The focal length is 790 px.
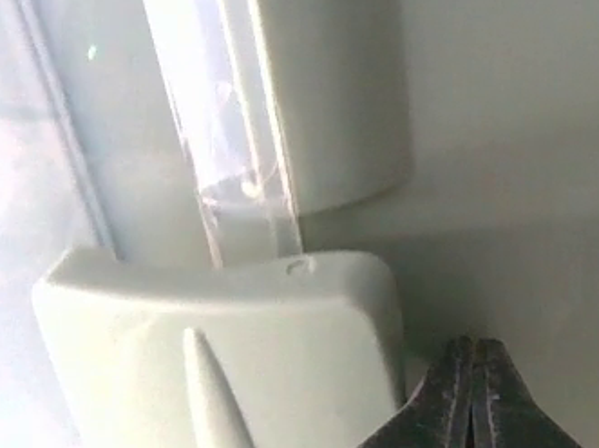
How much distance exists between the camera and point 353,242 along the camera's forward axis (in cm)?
13.4

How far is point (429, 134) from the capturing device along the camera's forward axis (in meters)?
0.128

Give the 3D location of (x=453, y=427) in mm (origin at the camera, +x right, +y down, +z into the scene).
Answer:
(19, 25, 96)

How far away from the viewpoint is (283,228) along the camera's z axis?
132mm

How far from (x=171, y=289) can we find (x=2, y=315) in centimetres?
4.4

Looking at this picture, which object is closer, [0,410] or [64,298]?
[64,298]

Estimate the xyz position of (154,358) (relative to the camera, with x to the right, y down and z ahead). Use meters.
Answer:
(-0.021, 0.021, 0.127)

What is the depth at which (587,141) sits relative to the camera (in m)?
0.131

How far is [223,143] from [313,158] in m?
0.014

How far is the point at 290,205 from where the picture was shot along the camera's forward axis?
13.0 cm

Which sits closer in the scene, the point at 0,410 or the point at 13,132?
the point at 13,132

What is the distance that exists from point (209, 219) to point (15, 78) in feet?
0.116

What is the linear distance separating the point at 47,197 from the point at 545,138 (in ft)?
0.272

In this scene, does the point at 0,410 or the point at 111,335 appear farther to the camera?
the point at 0,410

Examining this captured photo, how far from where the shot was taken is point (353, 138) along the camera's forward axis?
0.126 metres

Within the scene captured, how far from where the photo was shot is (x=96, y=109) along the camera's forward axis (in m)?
0.132

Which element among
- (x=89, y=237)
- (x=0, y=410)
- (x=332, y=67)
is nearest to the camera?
(x=332, y=67)

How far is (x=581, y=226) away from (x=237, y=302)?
0.210 ft

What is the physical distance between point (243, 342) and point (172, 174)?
31 millimetres

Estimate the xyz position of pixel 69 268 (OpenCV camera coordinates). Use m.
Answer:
(-0.034, 0.007, 0.132)

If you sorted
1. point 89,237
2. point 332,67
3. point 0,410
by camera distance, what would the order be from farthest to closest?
point 0,410 → point 89,237 → point 332,67

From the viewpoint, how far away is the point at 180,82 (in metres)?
0.127

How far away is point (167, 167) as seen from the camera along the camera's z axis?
0.439 feet
